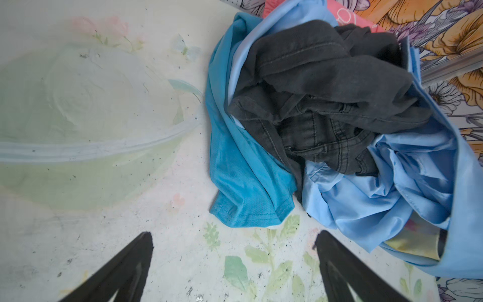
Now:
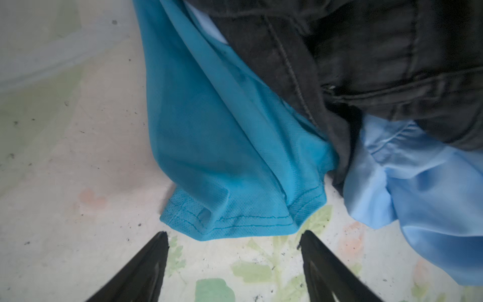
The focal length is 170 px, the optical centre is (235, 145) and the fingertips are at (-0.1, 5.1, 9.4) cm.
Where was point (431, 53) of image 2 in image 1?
[321, 136]
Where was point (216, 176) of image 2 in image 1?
[238, 190]
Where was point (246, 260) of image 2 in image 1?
[252, 246]
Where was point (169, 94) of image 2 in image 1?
[220, 148]
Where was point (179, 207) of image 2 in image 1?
[220, 206]
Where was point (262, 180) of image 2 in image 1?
[260, 193]
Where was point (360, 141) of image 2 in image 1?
[305, 172]
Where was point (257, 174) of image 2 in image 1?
[258, 190]
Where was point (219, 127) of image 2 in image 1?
[240, 165]
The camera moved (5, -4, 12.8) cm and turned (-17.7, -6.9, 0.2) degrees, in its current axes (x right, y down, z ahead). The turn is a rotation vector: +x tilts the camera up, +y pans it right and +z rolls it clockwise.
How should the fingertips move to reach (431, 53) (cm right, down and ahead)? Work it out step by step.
Match in image 1: (321, 136)
Lens distortion: small
Corrected for the turn = (321, 136) rotated by (17.7, 6.9, -0.2) degrees = (356, 77)
Parallax in x = 356 - 431 = -75 px
Pixels from centre = 356 - 235 = 121 px
Depth = (focal length · move right - pixels from centre · move ahead) / parallax = (170 · 5 - 121 · 12.8) / (-75) = (850 - 1548.8) / (-75) = -698.8 / (-75) = 9.3 cm
Right of the camera ≈ 10.8 cm
Down from the camera ≈ -4.7 cm
Offset = (right, down, depth) - fingertips = (10.8, -4.7, 9.3) - (-0.1, 5.1, 9.4) = (10.9, -9.8, -0.1) cm
Between the fingers? no
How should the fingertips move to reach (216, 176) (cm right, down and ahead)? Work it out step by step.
Match in image 1: (238, 190)
Lens distortion: small
Corrected for the turn = (238, 190) rotated by (17.7, 6.9, -0.2) degrees = (258, 137)
Parallax in x = 258 - 216 = 42 px
Pixels from centre = 258 - 235 = 23 px
Depth = (focal length · move right - pixels from centre · move ahead) / parallax = (170 · 5 - 23 · 12.8) / 42 = (850 - 294.4) / 42 = 555.6 / 42 = 13.2 cm
Right of the camera = (x - centre x) · depth / focal length = (216 - 235) · 13.2 / 170 = -1.5 cm
Down from the camera = (y - centre y) · depth / focal length = (176 - 145) · 13.2 / 170 = 2.4 cm
Offset = (right, down, depth) - fingertips = (-1.5, 2.4, 13.2) - (-0.1, 5.1, 9.4) = (-1.4, -2.7, 3.8) cm
Between the fingers? no
